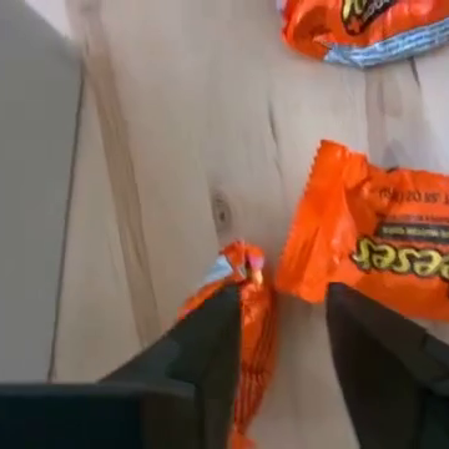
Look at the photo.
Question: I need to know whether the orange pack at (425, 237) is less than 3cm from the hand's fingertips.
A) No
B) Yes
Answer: A

